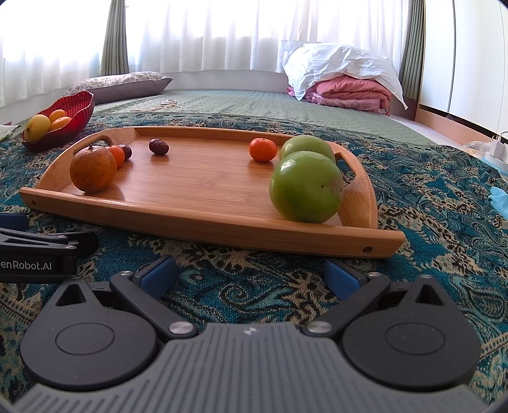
(1) Assuming identical actual sizes, which would cover fewer pixels: the small orange fruit located at x=262, y=149 or the green apple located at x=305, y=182?
Solution: the small orange fruit
(2) Assuming identical actual sizes, which would cover more pixels: the green apple or the small orange fruit located at x=262, y=149?
Solution: the green apple
